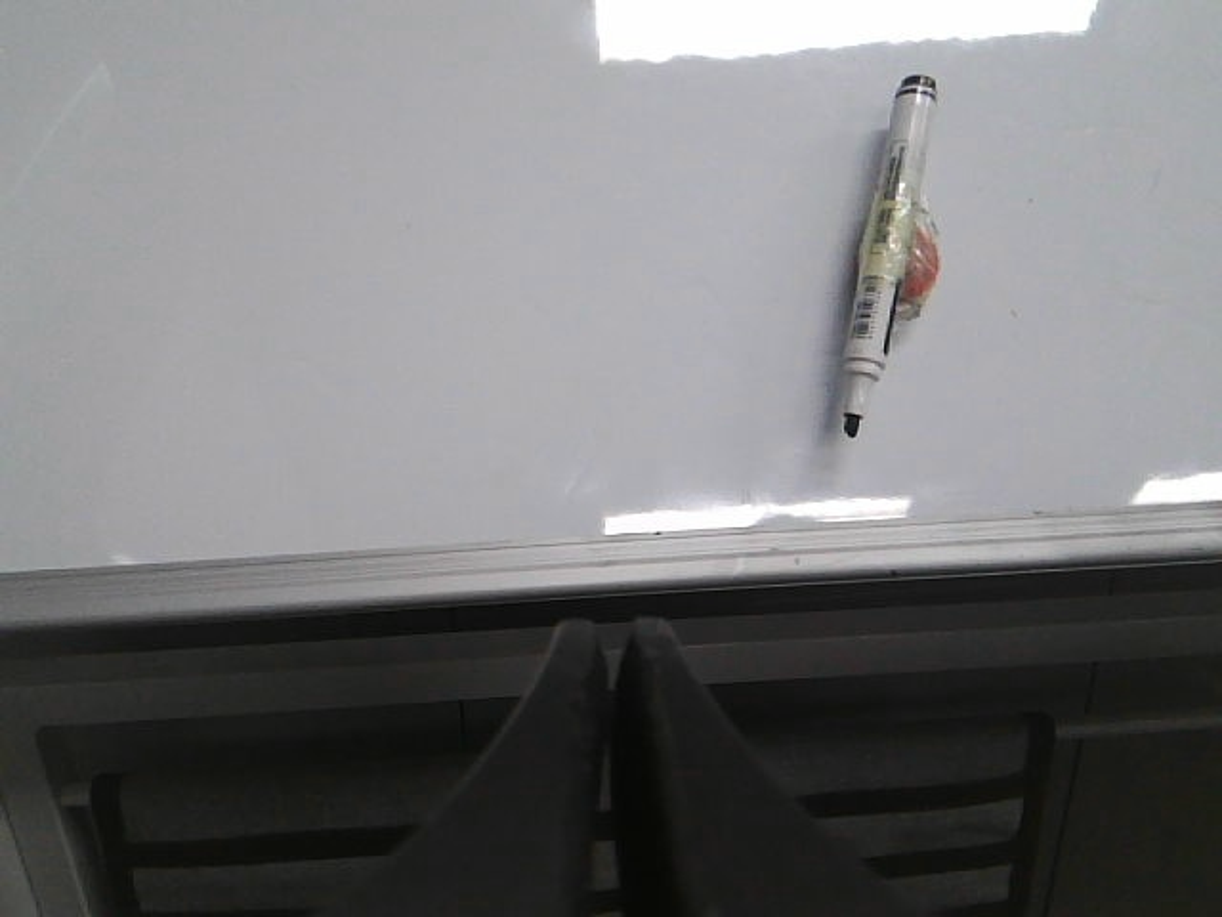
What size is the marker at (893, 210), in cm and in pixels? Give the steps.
True size ≈ 13.9 cm
Opposite edges: (846, 433), (922, 74)
Size in pixels = √((922 - 846)² + (433 - 74)²) = 367 px
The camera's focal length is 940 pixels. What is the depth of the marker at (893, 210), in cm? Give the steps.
Distance = focal length × true size / size in pixels = 940 × 13.9 / 367 = 35.6 cm
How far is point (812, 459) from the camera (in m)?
0.338
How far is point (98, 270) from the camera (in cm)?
33.4
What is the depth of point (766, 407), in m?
0.340
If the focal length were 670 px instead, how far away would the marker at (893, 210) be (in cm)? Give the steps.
Distance = focal length × true size / size in pixels = 670 × 13.9 / 367 = 25.4 cm
